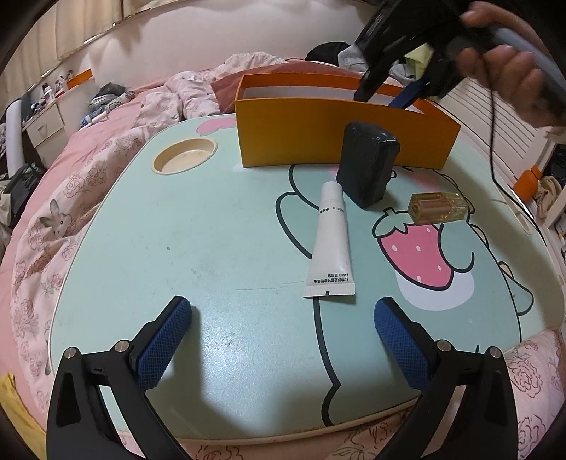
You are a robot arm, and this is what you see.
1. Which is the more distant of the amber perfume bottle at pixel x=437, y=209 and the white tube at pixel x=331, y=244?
the amber perfume bottle
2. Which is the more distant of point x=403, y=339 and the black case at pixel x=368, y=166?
the black case at pixel x=368, y=166
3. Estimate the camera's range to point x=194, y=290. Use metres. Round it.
about 0.12 m
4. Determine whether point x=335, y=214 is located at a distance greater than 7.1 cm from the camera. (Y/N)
Y
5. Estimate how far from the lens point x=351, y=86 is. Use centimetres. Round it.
about 23 cm
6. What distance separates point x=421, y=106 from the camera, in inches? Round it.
about 8 in
